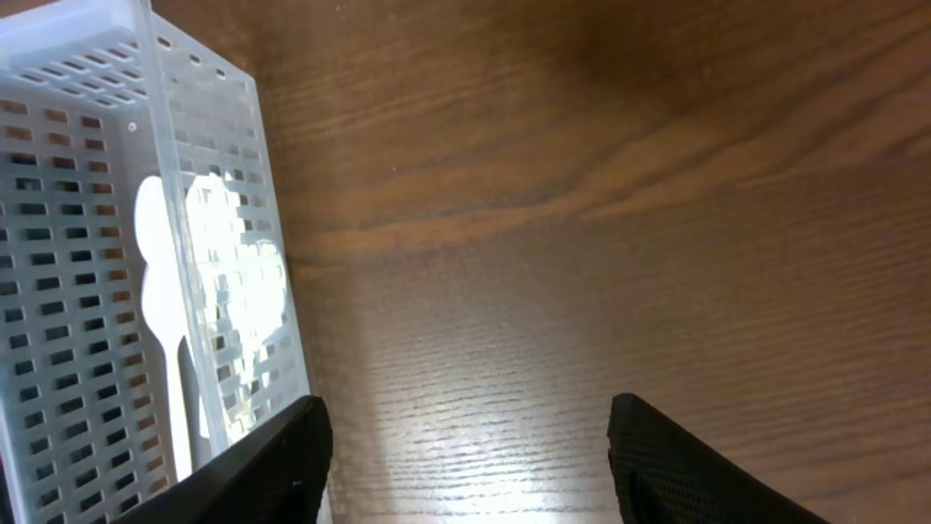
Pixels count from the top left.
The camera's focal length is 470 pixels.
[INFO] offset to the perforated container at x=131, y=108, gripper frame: 21.0cm left, 3.6cm up, 23.5cm forward
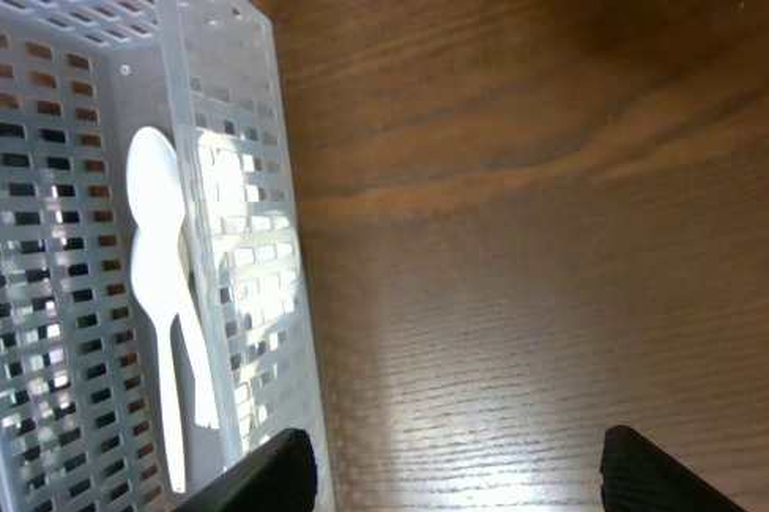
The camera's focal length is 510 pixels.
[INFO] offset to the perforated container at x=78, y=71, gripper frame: 20.5cm left, 6.1cm up, 22.7cm forward
